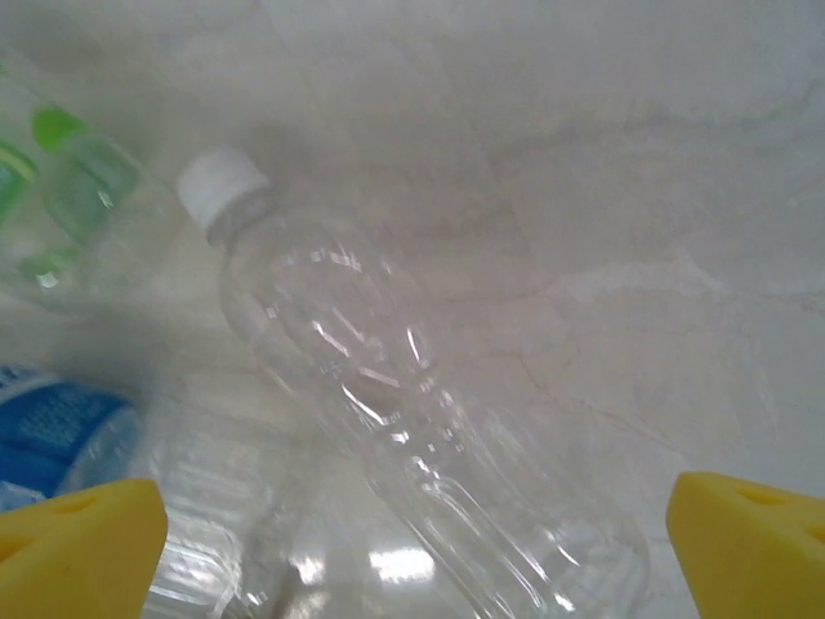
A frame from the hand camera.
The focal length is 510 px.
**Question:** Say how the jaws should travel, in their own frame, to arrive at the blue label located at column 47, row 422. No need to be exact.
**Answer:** Left by 110 millimetres, down by 24 millimetres and forward by 53 millimetres.

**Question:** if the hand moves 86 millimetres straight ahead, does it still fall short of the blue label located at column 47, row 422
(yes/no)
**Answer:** No.

